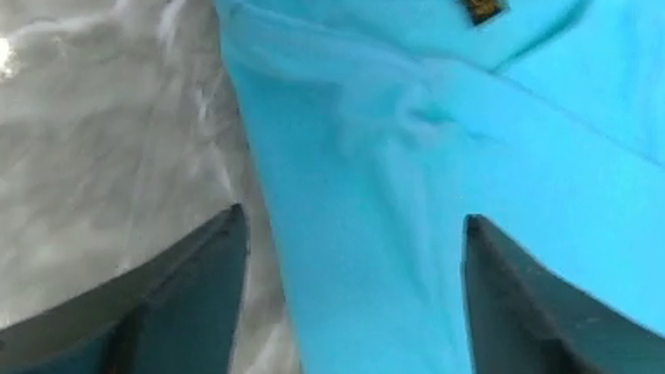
Query: If the wrist camera were remounted upside down, on which side of the small black label @ x=484, y=2 would the gripper show up in its photos, left or right?
Result: Right
Query: With respect to the small black label @ x=484, y=2, does a leftward slide of the gripper in the camera image move it away from it or toward it?
Result: Away from it
